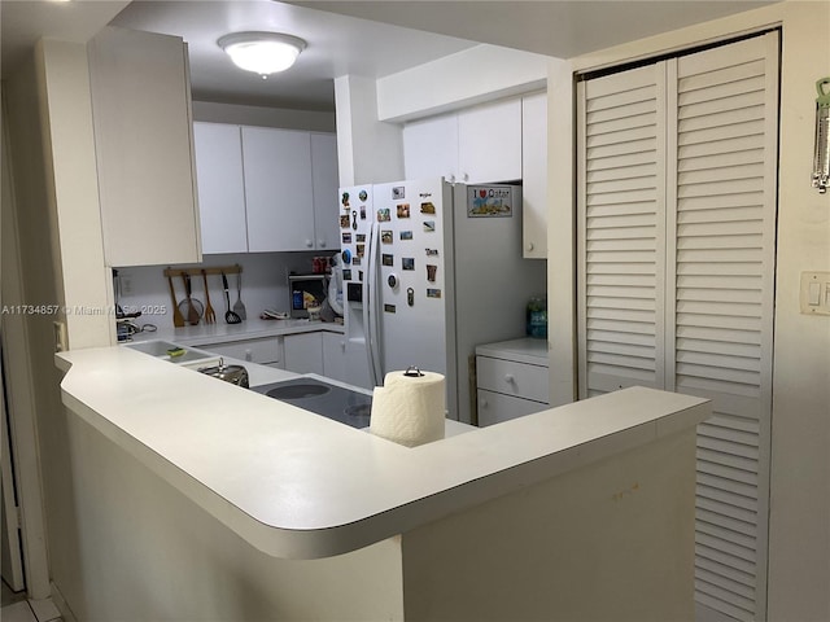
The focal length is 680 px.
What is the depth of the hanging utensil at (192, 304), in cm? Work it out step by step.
Opposite edges: (183, 275), (201, 319)
Actual size ≈ 30.7 cm
Size in pixels = √((201 - 183)² + (319 - 275)²) = 48 px
Distance from the camera = focal length × actual size / size in pixels = 680 × 30.7 / 48 = 434.9 cm
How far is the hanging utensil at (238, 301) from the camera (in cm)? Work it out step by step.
Opposite edges: (236, 274), (242, 321)
Actual size ≈ 32.3 cm
Size in pixels = √((242 - 236)² + (321 - 274)²) = 47 px
Distance from the camera = focal length × actual size / size in pixels = 680 × 32.3 / 47 = 467.3 cm
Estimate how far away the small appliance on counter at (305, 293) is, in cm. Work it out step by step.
Opposite edges: (305, 273), (305, 318)
Actual size ≈ 30.9 cm
Size in pixels = 318 - 273 = 45 px
Distance from the camera = focal length × actual size / size in pixels = 680 × 30.9 / 45 = 466.9 cm
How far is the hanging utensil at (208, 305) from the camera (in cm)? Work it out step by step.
Opposite edges: (206, 268), (208, 323)
Actual size ≈ 36.7 cm
Size in pixels = √((208 - 206)² + (323 - 268)²) = 55 px
Distance from the camera = focal length × actual size / size in pixels = 680 × 36.7 / 55 = 453.7 cm
